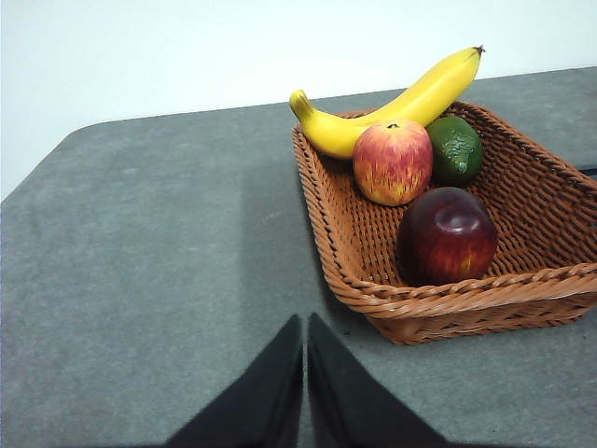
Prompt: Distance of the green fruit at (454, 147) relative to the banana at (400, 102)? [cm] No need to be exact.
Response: Around 7 cm.

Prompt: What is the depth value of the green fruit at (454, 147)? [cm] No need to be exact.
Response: Its depth is about 37 cm.

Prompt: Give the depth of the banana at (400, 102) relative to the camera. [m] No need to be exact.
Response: Close to 0.41 m.

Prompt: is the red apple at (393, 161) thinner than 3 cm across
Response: No.

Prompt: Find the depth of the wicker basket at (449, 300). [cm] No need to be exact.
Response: The wicker basket at (449, 300) sits about 21 cm away.

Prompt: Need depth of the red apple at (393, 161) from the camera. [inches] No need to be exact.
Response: Maybe 14 in.

